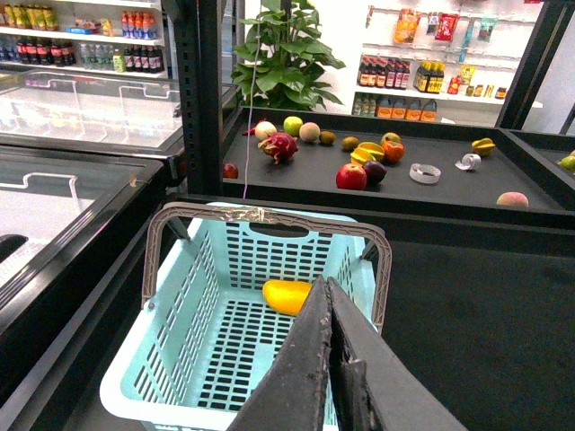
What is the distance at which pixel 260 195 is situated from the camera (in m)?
1.029

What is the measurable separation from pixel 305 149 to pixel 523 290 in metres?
0.915

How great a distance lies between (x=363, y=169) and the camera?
1.145m

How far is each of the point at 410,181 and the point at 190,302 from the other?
966 millimetres

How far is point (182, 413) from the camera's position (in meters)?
0.333

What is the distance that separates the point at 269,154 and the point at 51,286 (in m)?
0.884

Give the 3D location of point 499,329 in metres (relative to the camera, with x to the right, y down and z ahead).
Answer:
(0.417, 0.215, 0.698)

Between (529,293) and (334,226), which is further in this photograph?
(529,293)

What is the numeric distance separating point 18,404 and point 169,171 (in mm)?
590

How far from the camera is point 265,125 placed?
55.65 inches

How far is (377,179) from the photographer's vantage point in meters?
1.200

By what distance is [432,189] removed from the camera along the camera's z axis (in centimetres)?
123.8

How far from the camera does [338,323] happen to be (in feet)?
0.261

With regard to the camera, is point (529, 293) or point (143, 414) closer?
point (143, 414)

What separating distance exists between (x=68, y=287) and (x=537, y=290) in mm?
944

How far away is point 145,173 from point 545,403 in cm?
88.7

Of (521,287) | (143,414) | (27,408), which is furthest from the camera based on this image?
(521,287)

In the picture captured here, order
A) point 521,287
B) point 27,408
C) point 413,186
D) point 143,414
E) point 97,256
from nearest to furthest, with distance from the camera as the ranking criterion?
point 143,414, point 27,408, point 97,256, point 521,287, point 413,186

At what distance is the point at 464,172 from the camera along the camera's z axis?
4.518ft

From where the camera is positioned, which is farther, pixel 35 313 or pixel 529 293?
pixel 529 293

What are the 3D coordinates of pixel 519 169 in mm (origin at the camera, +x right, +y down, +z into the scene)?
(941, -207, 1439)

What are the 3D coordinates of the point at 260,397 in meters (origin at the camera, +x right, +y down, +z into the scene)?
(-0.005, 0.031, 0.061)

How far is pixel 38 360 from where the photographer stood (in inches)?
19.57
